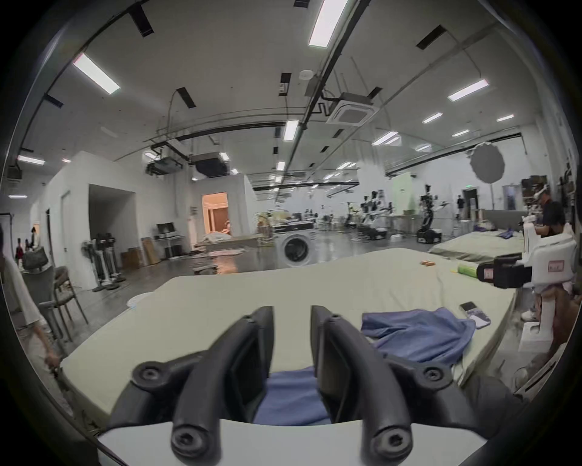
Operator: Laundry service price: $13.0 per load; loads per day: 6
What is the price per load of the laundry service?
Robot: $13.0 per load
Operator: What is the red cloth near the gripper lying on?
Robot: The cloth is blue, not red; it's lying on the large pale-covered table.
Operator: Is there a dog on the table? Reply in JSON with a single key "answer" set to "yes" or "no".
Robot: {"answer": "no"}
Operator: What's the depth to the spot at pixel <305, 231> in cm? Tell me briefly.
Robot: Close to 243 centimetres.
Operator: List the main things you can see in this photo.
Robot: Black gripper fingers, a large covered table, blue cloth, a phone, a front-loading washing machine, chairs, ceiling lights, people
